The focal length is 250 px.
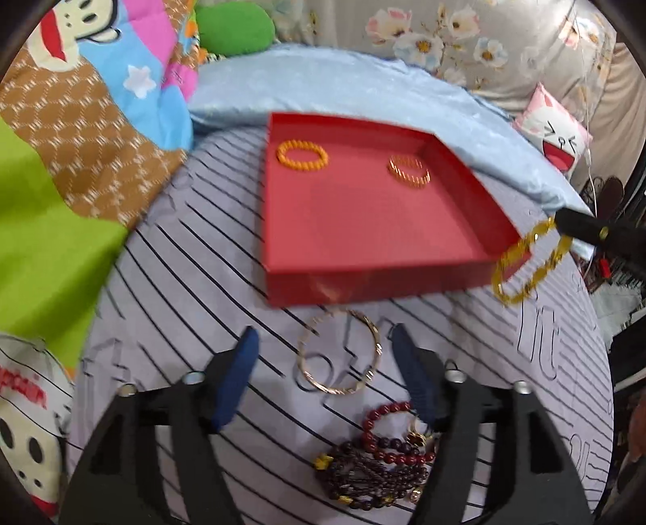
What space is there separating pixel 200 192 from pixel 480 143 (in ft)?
1.667

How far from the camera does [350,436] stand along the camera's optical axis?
125 millimetres

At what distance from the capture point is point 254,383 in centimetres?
13.7

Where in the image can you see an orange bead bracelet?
[302,156]

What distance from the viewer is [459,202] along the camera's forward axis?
0.906 feet

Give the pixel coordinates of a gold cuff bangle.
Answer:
[409, 172]

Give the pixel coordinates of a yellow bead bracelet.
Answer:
(529, 263)

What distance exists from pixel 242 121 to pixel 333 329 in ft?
1.045

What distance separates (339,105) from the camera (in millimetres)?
336

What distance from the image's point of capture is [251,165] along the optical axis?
26.6 centimetres

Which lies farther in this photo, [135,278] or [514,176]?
[514,176]

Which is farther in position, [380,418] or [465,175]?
[465,175]

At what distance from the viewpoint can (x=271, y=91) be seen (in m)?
0.334

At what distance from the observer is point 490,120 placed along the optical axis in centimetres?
65.1

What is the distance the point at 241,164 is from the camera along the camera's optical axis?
10.40 inches

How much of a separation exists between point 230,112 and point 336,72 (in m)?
0.391

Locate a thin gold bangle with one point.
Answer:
(339,353)

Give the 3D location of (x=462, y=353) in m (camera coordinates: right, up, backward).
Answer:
(0.111, -0.073, -0.166)

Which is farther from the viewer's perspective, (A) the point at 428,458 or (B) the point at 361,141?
(B) the point at 361,141

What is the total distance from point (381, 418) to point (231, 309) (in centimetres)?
12.6

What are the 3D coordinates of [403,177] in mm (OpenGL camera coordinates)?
(101, 107, -287)

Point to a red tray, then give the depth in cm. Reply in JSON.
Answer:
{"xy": [363, 283], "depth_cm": 15.8}
